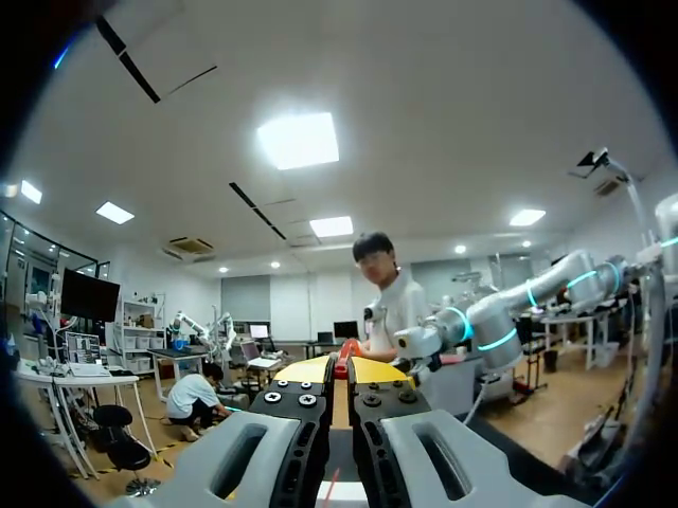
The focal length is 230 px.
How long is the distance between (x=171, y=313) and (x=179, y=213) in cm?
280.2

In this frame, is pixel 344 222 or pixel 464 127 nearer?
pixel 464 127

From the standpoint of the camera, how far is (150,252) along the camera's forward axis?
3436 millimetres

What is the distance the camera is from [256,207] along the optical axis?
2672 millimetres

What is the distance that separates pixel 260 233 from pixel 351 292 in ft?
8.140

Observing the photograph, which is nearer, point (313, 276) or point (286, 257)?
point (286, 257)

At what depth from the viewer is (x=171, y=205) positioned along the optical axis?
2.193 m

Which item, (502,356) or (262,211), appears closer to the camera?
(502,356)

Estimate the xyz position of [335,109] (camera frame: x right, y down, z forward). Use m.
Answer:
(-0.065, -1.128, 1.384)

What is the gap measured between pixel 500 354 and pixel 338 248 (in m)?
3.893

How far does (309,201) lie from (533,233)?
5.185 metres

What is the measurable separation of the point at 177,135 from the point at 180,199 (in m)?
1.109

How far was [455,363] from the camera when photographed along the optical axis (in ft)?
5.118

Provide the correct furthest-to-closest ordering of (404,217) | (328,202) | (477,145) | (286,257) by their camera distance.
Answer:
(286,257)
(404,217)
(328,202)
(477,145)

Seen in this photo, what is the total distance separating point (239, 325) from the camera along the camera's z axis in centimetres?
499.5

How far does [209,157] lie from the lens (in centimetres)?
162.1

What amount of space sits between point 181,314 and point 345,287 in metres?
3.617

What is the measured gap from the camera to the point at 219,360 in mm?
2394

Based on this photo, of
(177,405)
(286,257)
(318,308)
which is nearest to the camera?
(177,405)

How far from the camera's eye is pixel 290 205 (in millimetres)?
2727

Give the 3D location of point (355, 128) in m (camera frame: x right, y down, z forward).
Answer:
(0.092, -1.086, 1.598)

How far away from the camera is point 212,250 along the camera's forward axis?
12.707 ft

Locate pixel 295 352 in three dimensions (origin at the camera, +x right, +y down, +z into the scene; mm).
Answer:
(-1131, 2108, 4793)
